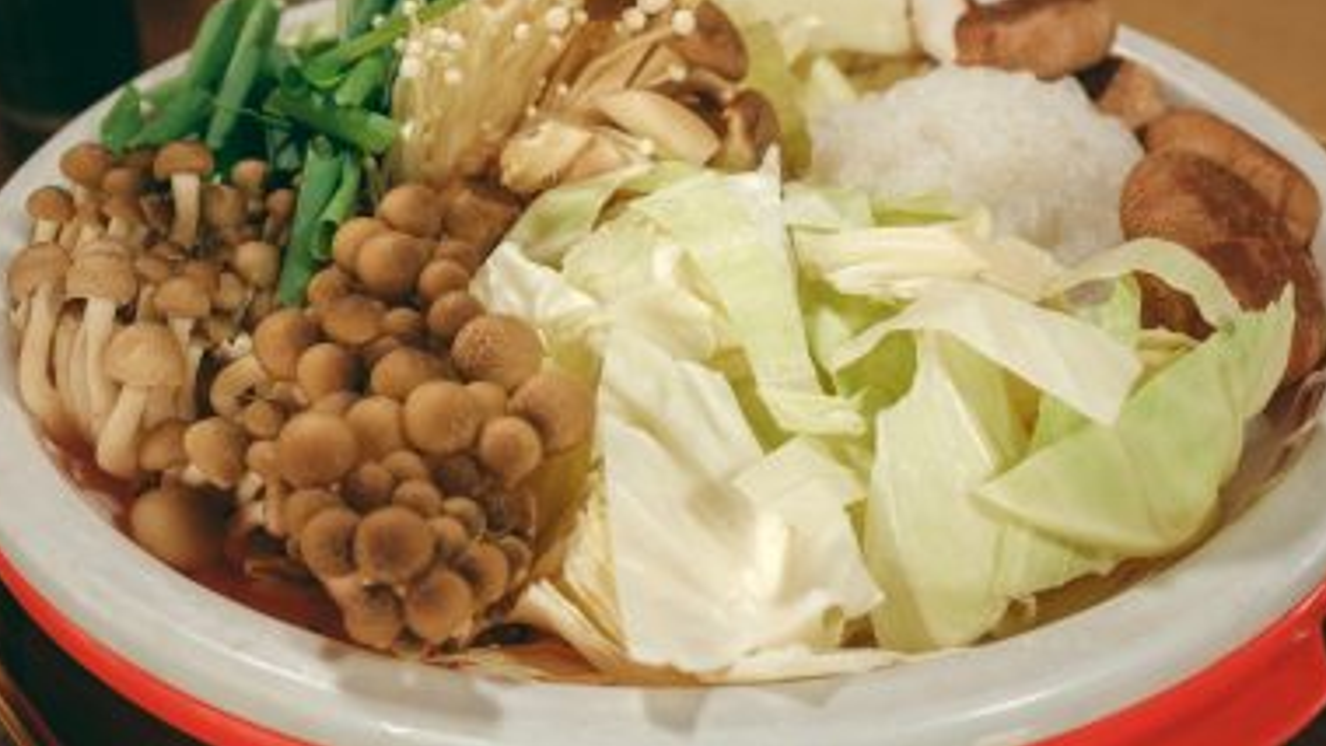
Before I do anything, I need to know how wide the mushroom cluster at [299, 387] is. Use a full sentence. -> The estimated width of the mushroom cluster at [299, 387] is 126 millimetres.
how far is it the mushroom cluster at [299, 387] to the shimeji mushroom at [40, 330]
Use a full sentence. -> Measured in 3D, the distance from the mushroom cluster at [299, 387] to the shimeji mushroom at [40, 330] is 78 millimetres.
